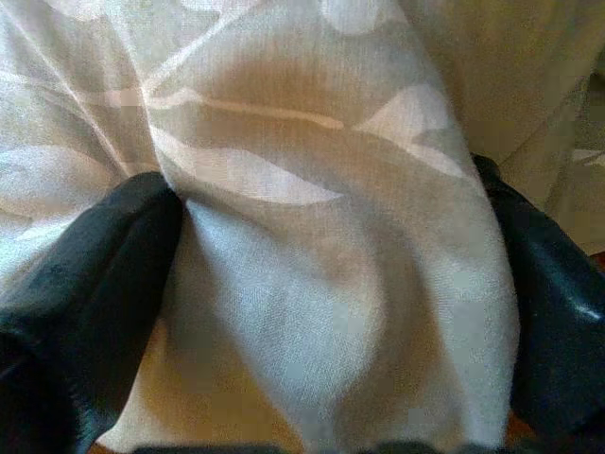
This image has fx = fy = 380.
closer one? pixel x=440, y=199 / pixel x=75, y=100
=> That would be pixel x=440, y=199.
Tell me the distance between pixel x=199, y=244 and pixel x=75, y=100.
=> About 46 millimetres, straight-line.
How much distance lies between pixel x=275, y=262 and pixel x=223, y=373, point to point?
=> I'd say 26 millimetres.
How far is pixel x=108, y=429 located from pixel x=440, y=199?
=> Somewhere around 70 millimetres.
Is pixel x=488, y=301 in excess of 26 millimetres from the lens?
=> yes
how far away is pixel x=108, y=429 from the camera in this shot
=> The depth is 65 millimetres.
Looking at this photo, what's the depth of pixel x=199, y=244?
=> Roughly 82 millimetres.
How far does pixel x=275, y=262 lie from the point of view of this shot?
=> Somewhere near 76 millimetres.
